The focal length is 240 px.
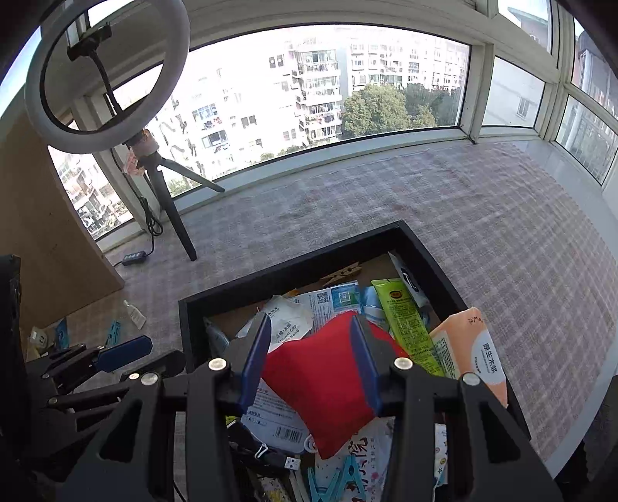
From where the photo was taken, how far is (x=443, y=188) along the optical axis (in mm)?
407

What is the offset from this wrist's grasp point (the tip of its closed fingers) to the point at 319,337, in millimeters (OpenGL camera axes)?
(7, -33, -68)

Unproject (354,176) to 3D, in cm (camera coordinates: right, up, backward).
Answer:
(8.8, 15.9, -44.7)

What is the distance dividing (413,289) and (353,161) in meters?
0.331

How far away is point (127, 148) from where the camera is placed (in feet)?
1.002

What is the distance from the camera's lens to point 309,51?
315 mm

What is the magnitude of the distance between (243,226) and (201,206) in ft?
0.421

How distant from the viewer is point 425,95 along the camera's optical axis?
44.3cm

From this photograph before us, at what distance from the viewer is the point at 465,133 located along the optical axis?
0.529m

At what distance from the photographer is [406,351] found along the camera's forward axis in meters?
0.202

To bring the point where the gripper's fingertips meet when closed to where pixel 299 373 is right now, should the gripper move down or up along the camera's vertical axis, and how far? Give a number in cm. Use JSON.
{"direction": "down", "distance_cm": 5.4}

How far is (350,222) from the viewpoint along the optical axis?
14.77 inches

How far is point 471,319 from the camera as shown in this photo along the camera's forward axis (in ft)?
0.575

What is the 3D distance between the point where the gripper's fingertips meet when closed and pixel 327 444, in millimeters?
103

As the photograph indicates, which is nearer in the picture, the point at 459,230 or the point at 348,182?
the point at 459,230

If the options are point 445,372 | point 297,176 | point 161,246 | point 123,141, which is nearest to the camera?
point 445,372

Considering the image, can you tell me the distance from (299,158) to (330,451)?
494 millimetres

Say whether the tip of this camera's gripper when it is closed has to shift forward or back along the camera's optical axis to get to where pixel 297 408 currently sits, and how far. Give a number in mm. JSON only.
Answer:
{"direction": "forward", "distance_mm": 34}

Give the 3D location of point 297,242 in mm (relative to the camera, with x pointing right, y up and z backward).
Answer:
(-19, 22, -362)

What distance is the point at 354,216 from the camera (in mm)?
383

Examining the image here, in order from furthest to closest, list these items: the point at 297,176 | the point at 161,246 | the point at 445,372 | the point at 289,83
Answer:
the point at 297,176
the point at 161,246
the point at 289,83
the point at 445,372

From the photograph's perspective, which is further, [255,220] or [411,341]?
[255,220]

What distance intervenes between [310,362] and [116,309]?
38.1 centimetres

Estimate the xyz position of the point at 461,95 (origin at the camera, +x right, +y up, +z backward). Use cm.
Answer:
(42.9, 45.7, -45.3)

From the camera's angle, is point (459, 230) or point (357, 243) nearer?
point (357, 243)

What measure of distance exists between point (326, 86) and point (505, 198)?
0.449 metres

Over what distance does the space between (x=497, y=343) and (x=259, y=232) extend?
39.9 centimetres
